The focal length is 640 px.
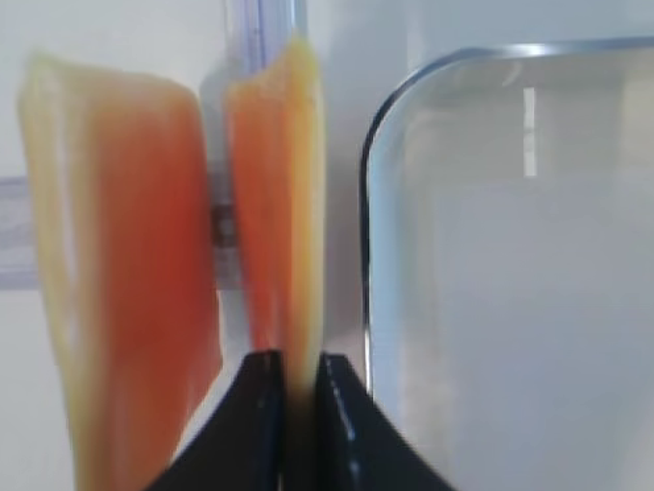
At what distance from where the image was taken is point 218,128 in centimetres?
18.3

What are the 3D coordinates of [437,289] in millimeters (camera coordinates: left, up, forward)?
(-33, -13, 196)

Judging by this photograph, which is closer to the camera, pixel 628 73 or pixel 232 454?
pixel 232 454

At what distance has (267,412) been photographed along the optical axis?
93mm

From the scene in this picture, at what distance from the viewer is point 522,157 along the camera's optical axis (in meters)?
0.18

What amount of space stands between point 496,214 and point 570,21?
0.05 metres

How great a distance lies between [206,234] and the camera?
17.8 centimetres

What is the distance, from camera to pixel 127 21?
17.8 cm

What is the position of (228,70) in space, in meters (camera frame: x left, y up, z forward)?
(0.028, 0.049, 0.180)

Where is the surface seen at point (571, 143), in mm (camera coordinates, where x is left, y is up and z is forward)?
(-67, 28, 183)

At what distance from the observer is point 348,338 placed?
0.20 metres

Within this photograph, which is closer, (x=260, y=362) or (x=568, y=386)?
(x=260, y=362)

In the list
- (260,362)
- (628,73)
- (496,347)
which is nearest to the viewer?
(260,362)

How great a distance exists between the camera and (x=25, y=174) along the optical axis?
191mm

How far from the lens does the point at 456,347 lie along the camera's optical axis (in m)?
0.20

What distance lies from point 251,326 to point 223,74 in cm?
7.5

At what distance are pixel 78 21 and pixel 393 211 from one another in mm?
105

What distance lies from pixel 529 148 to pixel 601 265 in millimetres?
40

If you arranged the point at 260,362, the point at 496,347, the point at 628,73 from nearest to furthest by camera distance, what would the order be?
1. the point at 260,362
2. the point at 628,73
3. the point at 496,347

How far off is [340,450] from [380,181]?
0.11 metres

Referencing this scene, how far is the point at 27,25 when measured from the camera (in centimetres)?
18.0

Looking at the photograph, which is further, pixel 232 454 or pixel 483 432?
pixel 483 432

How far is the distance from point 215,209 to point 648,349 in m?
0.13
